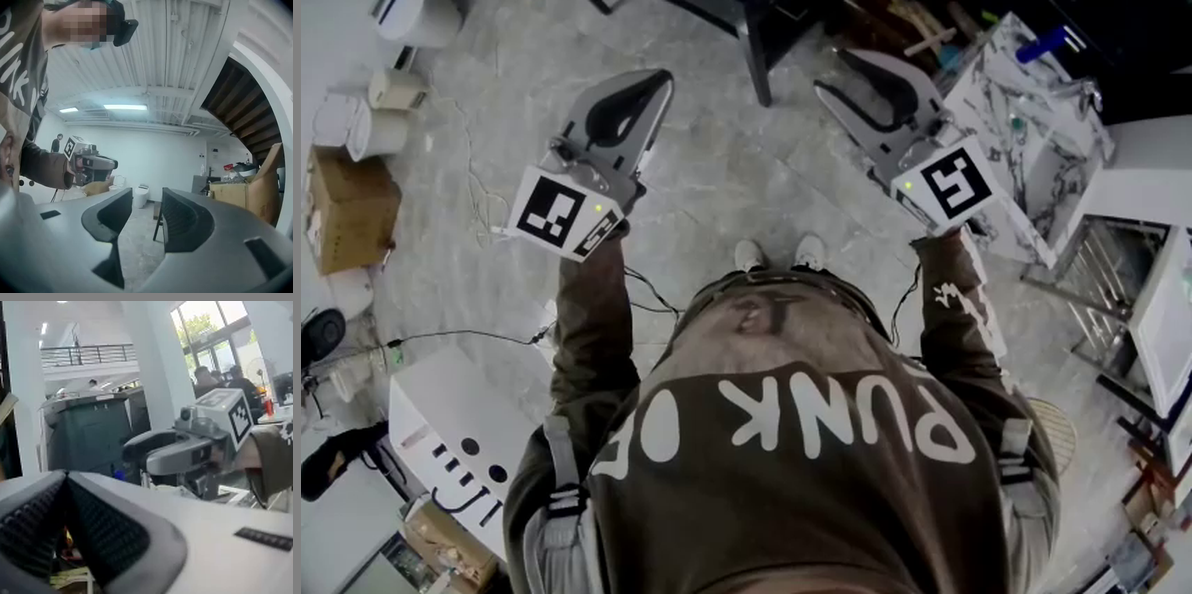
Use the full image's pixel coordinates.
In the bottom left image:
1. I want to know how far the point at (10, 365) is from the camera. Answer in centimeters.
77.5
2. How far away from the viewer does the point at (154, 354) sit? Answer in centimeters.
112.3
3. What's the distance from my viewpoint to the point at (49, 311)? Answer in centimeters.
380.5
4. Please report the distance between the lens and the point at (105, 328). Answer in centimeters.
559.2
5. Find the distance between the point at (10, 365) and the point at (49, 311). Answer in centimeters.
473.7
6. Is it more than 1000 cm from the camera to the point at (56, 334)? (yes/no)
No
